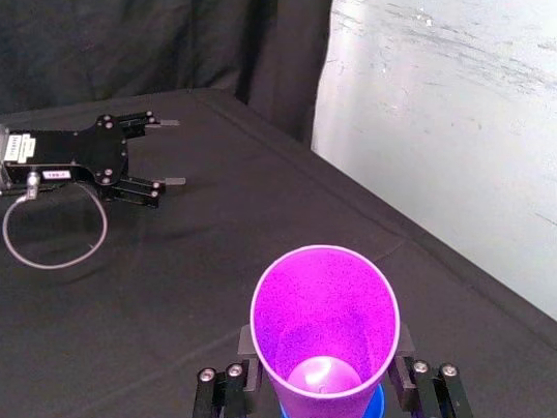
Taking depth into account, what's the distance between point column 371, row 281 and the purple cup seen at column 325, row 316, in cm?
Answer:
I'd say 3.2 centimetres.
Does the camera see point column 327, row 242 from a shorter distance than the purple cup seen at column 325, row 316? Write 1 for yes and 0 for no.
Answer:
0
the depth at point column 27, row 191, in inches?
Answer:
Its depth is about 13.8 inches.
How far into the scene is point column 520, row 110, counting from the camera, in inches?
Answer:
About 24.3 inches.
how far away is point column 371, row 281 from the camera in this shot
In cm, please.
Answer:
Depth: 16.8 centimetres.
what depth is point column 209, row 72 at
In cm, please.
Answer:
The camera is 84.7 centimetres from point column 209, row 72.
